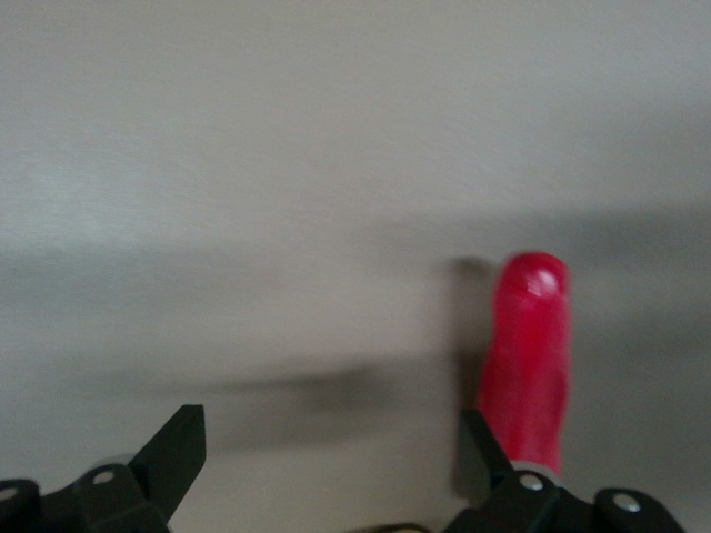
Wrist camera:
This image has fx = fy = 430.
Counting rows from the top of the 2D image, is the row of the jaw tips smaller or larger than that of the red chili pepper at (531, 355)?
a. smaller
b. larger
b.
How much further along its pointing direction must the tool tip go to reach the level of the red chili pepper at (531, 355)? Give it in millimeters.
21 millimeters.
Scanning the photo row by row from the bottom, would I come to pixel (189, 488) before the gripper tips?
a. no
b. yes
b.
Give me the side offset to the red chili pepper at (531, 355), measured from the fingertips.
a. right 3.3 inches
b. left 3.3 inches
a.
